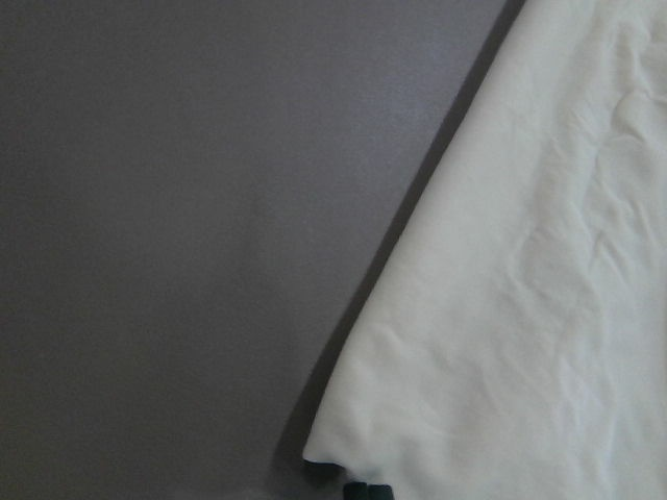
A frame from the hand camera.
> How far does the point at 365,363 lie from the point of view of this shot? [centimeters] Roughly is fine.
about 16 cm
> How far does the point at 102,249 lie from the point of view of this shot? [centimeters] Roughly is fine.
about 13 cm
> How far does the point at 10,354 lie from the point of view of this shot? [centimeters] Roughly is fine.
about 12 cm
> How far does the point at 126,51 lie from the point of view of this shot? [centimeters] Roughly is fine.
about 14 cm
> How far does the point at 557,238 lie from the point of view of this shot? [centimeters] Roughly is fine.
about 20 cm
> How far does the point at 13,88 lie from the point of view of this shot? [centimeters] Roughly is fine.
about 12 cm
